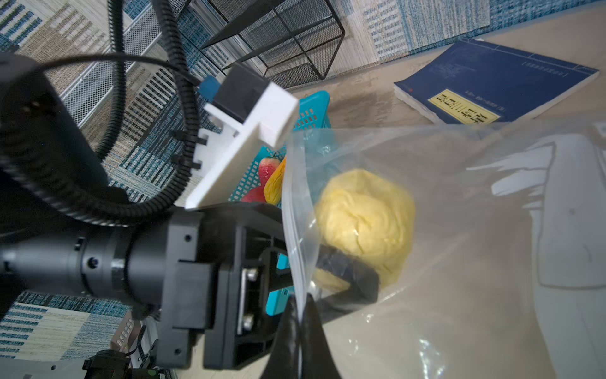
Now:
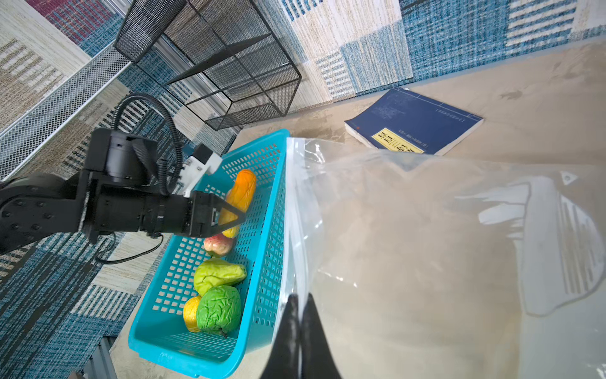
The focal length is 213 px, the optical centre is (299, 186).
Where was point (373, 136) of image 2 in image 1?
[430, 100]
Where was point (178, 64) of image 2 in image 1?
[213, 25]
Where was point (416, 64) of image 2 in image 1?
[496, 6]
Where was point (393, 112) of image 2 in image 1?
[458, 69]
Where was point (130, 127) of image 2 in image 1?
[170, 95]
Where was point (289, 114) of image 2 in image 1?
[327, 80]
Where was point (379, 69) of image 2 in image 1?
[443, 17]
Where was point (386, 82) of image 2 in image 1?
[451, 34]
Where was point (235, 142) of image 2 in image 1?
hidden
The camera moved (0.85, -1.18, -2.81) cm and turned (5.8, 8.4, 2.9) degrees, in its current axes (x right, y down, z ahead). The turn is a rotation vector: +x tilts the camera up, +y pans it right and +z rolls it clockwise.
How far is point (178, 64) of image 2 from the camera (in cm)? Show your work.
Same point in image 1: (213, 25)
Lens distortion: small, but non-square pixels can throw off triangulation
Depth by eye ≈ 68.6 cm
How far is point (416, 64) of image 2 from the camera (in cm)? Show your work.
Same point in image 1: (496, 6)
Lens distortion: small, but non-square pixels can throw off triangulation
Depth by eye ≈ 43.1 cm
